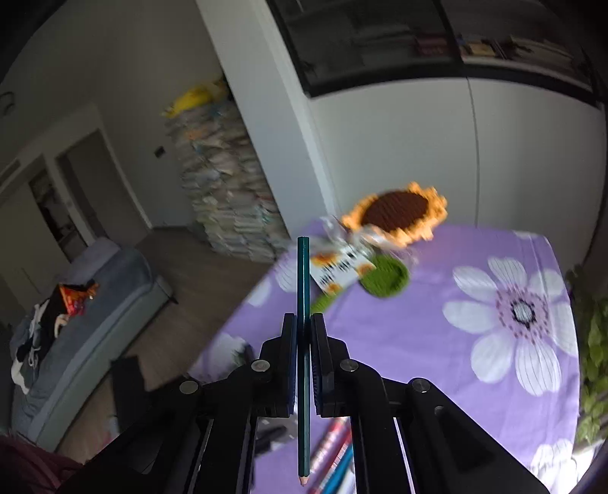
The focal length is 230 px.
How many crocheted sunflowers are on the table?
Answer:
There is one crocheted sunflower on the table.
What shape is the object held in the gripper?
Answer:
It is long, thin and straight.
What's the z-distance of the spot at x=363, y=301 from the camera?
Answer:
About 35.2 cm
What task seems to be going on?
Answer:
The gripper seems to be picking up or moving a pencil over the table.
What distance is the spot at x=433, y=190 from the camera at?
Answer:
About 41.9 cm
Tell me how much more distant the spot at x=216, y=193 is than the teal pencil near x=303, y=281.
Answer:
About 121.0 cm
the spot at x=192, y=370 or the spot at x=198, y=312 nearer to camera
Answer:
The spot at x=192, y=370
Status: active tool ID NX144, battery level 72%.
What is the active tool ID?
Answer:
The active tool ID is NX144.
